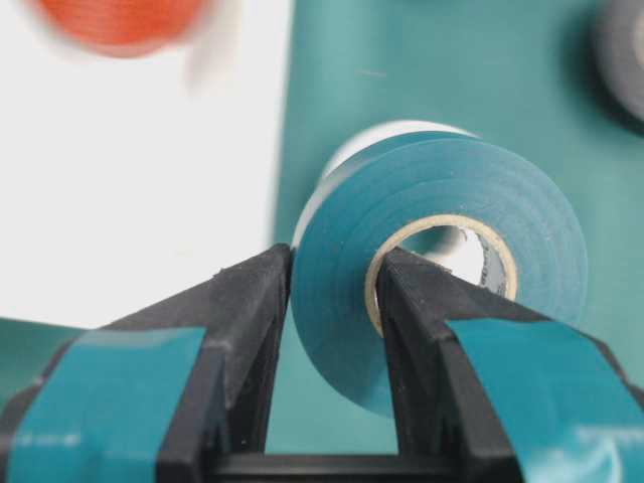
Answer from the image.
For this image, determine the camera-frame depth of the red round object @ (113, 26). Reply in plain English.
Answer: Seen from the camera, the red round object @ (113, 26) lies at a depth of 23.8cm.
